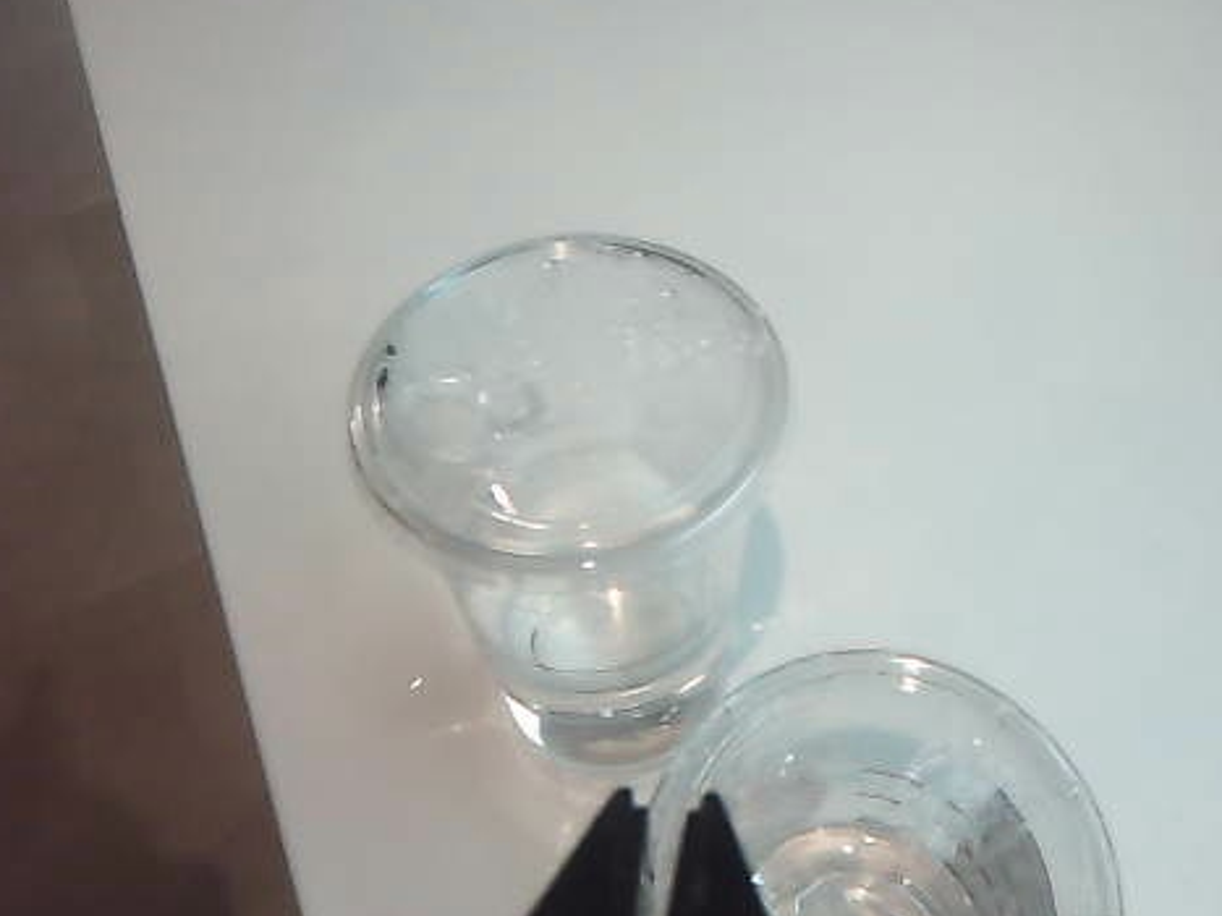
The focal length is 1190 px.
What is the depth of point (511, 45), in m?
0.588
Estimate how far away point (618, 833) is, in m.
0.091
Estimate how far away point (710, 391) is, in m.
0.262
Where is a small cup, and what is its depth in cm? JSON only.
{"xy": [569, 406], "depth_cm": 26.1}
